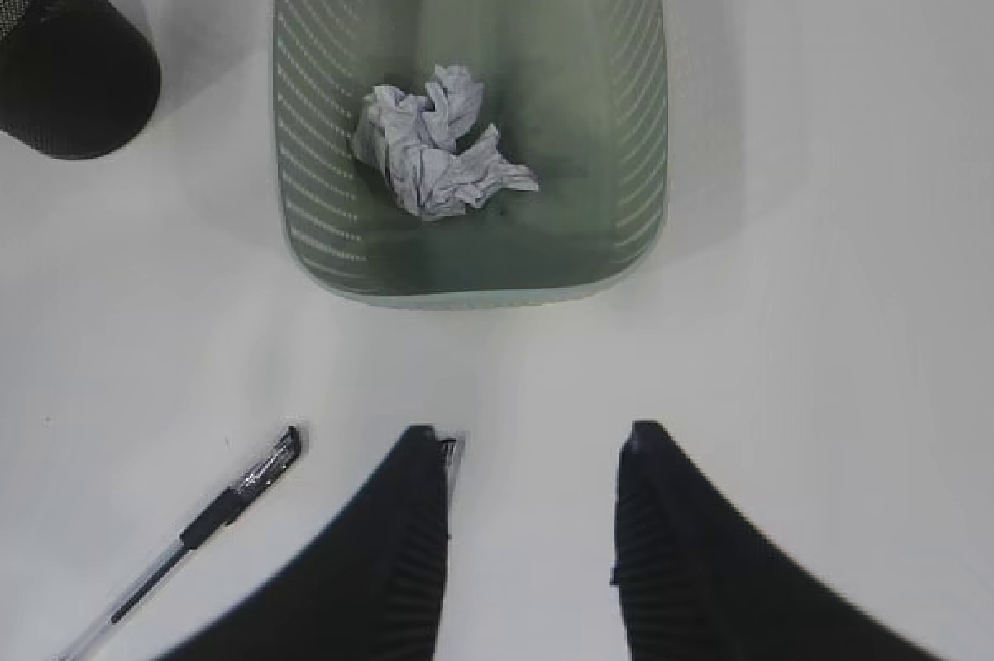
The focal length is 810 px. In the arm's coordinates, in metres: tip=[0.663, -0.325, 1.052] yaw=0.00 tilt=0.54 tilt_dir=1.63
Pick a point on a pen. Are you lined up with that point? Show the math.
Pen: pixel (237, 498)
Where the gripper would land: (536, 391)
Gap right in the image ~ -0.136 m
Gap up in the image ~ -0.045 m
Image right, in the arm's axes = (cos(yaw), sin(yaw)) = (cos(0.00), sin(0.00)) = (1.000, 0.000)
Image up, in the arm's axes = (-sin(yaw), cos(yaw)) = (0.000, 1.000)
Move = gap right * image right + gap up * image up = -0.136 * (1.000, 0.000) + (-0.045) * (0.000, 1.000) = (-0.136, -0.045) m
New position = tip + move = (0.663, -0.325) + (-0.136, -0.045) = (0.527, -0.370) m
Distance to move = sqrt((-0.136)**2 + (-0.045)**2) = 0.143 m
Lined up (within 0.02 m)? 0.143 >= 0.02, so no
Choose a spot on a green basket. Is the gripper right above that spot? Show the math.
Green basket: pixel (541, 2)
Where the gripper would land: (536, 391)
Gap right in the image ~ 0.005 m
Gap up in the image ~ 0.198 m
Image right, in the arm's axes = (cos(yaw), sin(yaw)) = (cos(0.00), sin(0.00)) = (1.000, 0.000)
Image up, in the arm's axes = (-sin(yaw), cos(yaw)) = (0.000, 1.000)
Move = gap right * image right + gap up * image up = 0.005 * (1.000, 0.000) + 0.198 * (0.000, 1.000) = (0.005, 0.198) m
New position = tip + move = (0.663, -0.325) + (0.005, 0.198) = (0.668, -0.127) m
Distance to move = sqrt(0.005**2 + 0.198**2) = 0.198 m
Lined up (within 0.02 m)? 0.198 >= 0.02, so no
